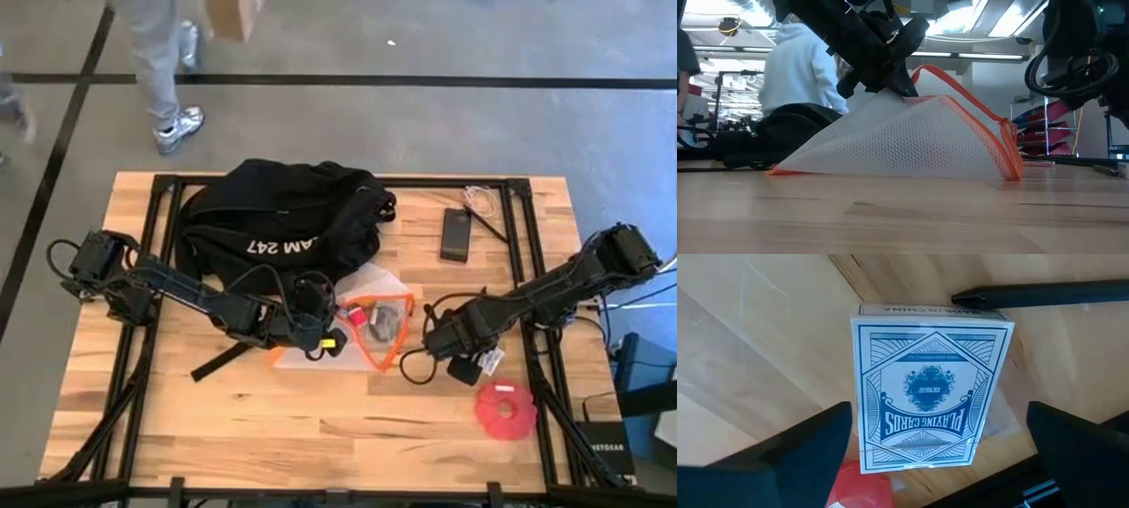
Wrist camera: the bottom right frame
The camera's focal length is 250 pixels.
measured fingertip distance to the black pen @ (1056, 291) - 7 cm
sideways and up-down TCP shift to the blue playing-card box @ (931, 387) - left: 0 cm; up: 1 cm
